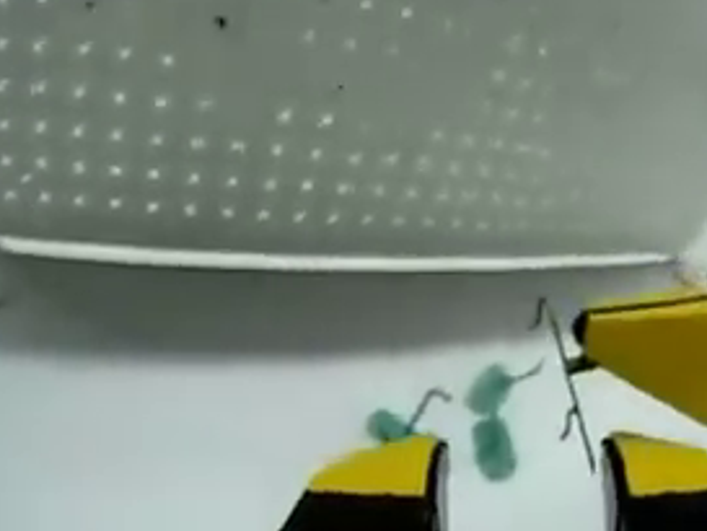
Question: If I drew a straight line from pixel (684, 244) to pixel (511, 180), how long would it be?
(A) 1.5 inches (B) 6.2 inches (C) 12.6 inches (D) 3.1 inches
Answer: (C)

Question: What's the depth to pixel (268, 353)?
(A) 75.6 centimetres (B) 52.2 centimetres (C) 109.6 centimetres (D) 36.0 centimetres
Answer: (D)

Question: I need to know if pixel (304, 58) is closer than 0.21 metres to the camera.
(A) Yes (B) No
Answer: (B)

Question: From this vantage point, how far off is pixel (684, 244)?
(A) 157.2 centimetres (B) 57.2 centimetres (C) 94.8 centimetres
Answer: (B)

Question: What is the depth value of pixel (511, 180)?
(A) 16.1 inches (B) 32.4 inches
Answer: (A)

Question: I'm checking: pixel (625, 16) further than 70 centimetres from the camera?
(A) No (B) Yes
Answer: (A)

